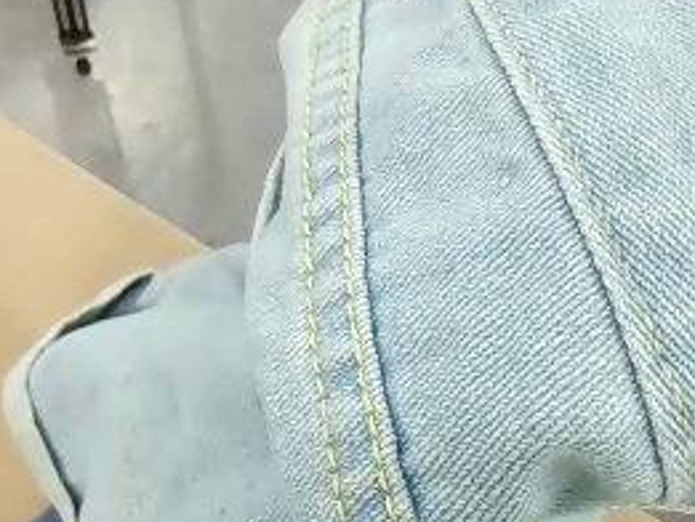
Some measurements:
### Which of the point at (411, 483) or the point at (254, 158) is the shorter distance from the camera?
The point at (411, 483)

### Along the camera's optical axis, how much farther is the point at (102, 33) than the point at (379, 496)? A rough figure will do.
1.7 m

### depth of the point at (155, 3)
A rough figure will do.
1.8 m

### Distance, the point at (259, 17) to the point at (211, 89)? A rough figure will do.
0.2 m

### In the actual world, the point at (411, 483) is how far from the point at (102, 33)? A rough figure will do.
1.8 m

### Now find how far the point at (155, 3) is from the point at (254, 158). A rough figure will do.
0.4 m

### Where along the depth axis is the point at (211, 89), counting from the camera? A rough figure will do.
1.7 m

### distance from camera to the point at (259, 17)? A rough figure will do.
1.8 m

